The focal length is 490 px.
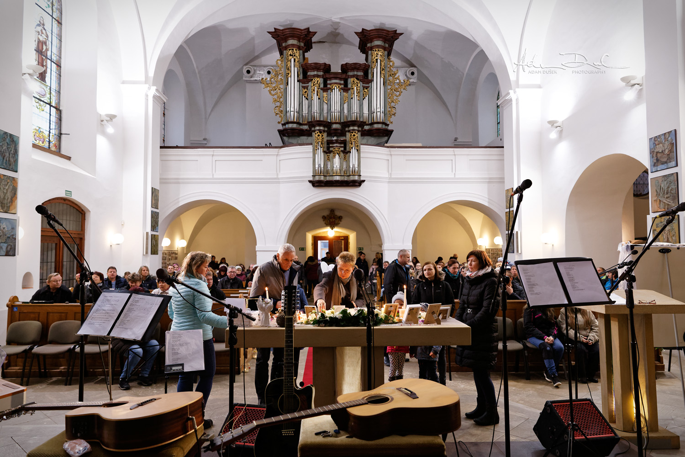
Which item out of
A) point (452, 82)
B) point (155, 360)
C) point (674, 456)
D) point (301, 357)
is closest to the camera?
point (674, 456)

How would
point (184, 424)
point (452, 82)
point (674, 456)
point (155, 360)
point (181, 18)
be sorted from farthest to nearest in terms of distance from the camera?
point (452, 82), point (181, 18), point (155, 360), point (674, 456), point (184, 424)

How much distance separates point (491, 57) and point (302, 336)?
10.5 meters

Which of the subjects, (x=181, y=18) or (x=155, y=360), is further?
(x=181, y=18)

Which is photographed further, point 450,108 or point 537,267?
point 450,108

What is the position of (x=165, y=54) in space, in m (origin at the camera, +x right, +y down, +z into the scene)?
(-4.20, -4.13, 11.65)

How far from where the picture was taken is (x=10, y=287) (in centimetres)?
723

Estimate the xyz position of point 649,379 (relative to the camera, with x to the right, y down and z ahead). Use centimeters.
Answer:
(228, 113, 366)

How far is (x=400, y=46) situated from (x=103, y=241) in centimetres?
1063

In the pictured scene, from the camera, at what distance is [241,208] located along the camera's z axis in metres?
12.5

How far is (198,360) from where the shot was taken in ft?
12.0

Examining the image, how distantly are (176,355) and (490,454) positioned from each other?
2.36m

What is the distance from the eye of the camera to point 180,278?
388cm

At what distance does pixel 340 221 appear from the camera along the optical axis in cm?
1723

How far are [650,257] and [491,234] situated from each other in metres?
12.0

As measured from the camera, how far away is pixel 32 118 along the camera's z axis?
869 cm

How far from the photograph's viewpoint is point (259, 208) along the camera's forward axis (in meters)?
12.5

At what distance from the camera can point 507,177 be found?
11859 mm

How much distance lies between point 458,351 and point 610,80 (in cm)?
673

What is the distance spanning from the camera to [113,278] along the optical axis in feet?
27.8

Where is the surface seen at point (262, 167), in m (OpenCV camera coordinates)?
(-2.02, -1.54, 12.46)

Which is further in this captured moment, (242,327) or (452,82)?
(452,82)

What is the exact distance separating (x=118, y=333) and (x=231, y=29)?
13333mm
